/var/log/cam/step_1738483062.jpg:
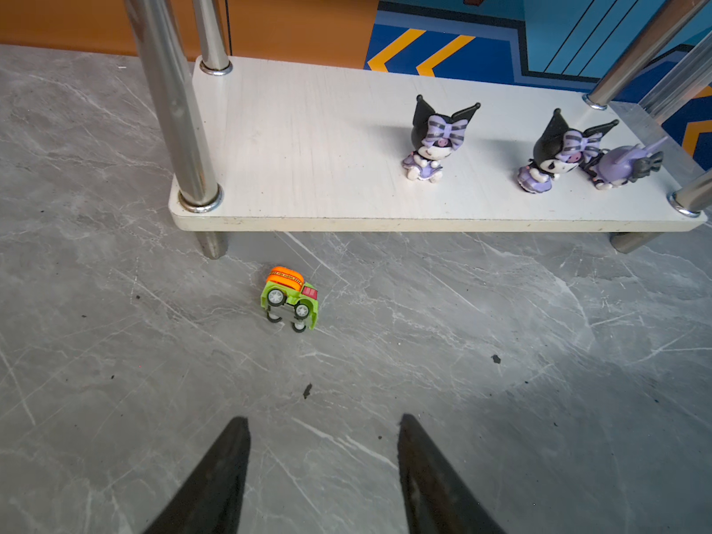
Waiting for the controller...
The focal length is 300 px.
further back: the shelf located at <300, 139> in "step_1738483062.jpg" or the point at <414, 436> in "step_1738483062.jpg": the shelf located at <300, 139> in "step_1738483062.jpg"
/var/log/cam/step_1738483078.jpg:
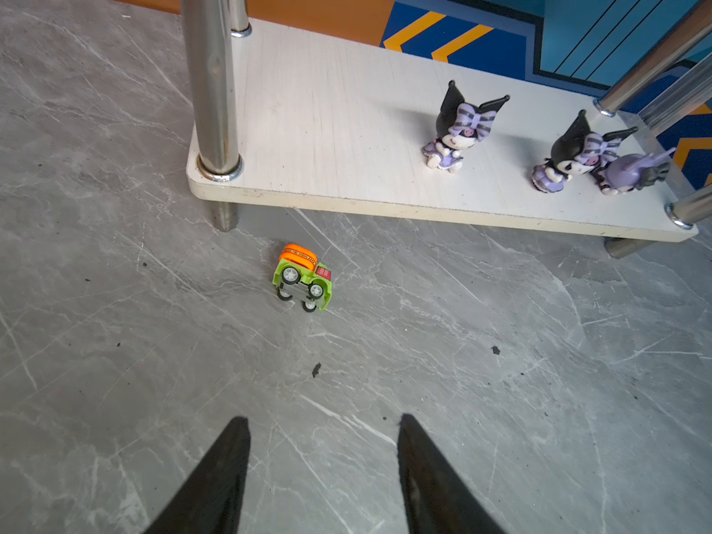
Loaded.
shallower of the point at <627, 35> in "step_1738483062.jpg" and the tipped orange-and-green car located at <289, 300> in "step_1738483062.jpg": the tipped orange-and-green car located at <289, 300> in "step_1738483062.jpg"
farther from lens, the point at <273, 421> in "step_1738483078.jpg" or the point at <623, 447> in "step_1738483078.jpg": the point at <623, 447> in "step_1738483078.jpg"
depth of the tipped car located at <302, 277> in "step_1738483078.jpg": 225 mm
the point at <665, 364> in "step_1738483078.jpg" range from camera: 350 mm
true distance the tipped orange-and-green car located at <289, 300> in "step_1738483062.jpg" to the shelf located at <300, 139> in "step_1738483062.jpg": 133 mm
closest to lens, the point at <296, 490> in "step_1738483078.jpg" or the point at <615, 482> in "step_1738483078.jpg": the point at <296, 490> in "step_1738483078.jpg"
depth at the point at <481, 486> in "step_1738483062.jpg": 227 mm
